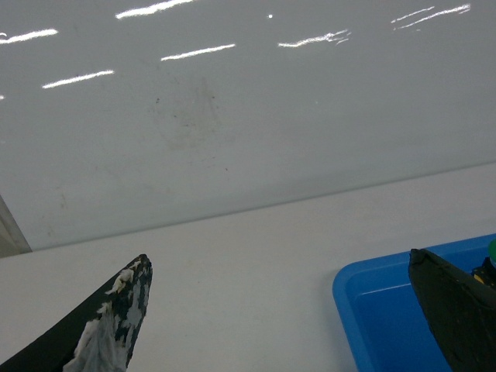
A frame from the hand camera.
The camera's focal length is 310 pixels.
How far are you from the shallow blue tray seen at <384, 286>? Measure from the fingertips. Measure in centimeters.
28.7
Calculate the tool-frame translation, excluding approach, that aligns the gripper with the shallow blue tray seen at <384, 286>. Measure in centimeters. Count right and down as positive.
13.4, 19.1
